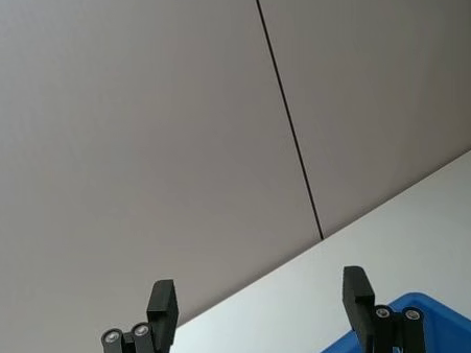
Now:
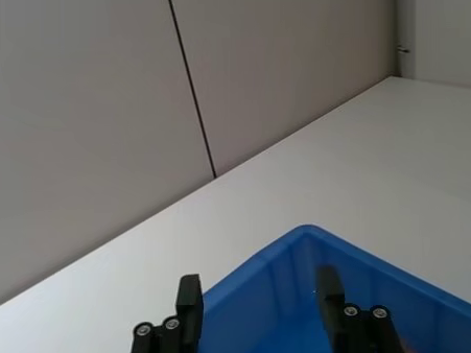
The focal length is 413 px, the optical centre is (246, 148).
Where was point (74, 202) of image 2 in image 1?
[200, 259]
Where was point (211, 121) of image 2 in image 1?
[317, 186]
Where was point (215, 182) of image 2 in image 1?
[320, 245]
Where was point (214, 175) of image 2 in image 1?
[321, 237]
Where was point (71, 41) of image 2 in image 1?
[202, 124]
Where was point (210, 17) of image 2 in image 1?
[315, 94]
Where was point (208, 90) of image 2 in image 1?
[314, 158]
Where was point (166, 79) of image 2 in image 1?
[278, 151]
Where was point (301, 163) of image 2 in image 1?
[406, 226]
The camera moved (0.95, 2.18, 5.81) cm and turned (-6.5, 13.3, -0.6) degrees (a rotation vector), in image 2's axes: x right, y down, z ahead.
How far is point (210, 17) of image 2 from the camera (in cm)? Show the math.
Match in image 1: (315, 94)
Lens distortion: small
Without the rotation = (315, 94) rotated by (6.5, -13.3, 0.6) degrees = (220, 46)
Parallax in y = 46 - 17 = 29 px
Pixels from centre = 46 - 148 = -102 px
Depth = (focal length · move down - pixels from centre · move ahead) / parallax = (413 · 2.18 - (-102) · 5.81) / 29 = (900.34 - (-592.62)) / 29 = 1492.96 / 29 = 51.5 cm
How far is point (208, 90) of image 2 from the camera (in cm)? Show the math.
Match in image 1: (314, 158)
Lens distortion: small
Without the rotation = (314, 158) rotated by (6.5, -13.3, 0.6) degrees = (218, 111)
Parallax in y = 111 - 90 = 21 px
Pixels from centre = 111 - 148 = -37 px
Depth = (focal length · move down - pixels from centre · move ahead) / parallax = (413 · 2.18 - (-37) · 5.81) / 21 = (900.34 - (-214.97)) / 21 = 1115.31 / 21 = 53.1 cm
